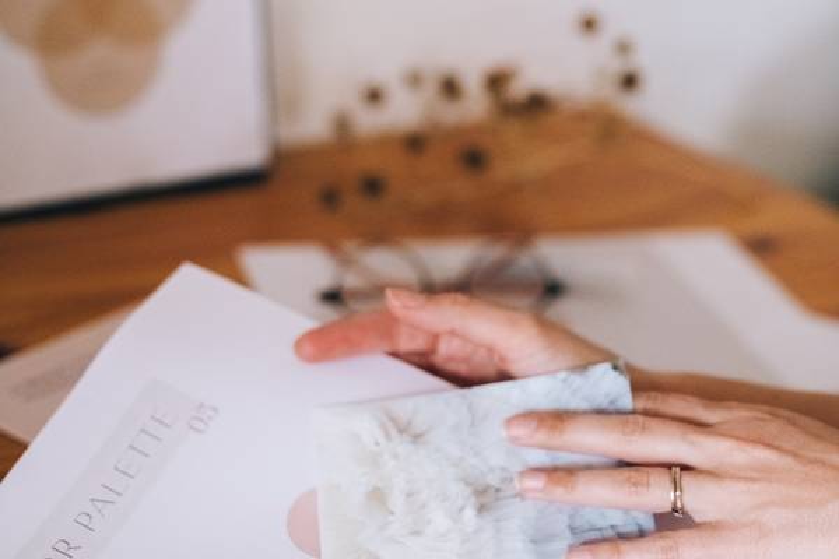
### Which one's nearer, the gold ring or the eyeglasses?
The gold ring

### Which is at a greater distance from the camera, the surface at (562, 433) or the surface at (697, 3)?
The surface at (697, 3)

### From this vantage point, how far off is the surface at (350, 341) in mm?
531mm

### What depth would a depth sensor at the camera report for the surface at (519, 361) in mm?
537mm

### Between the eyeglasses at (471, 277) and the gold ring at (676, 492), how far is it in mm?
217mm

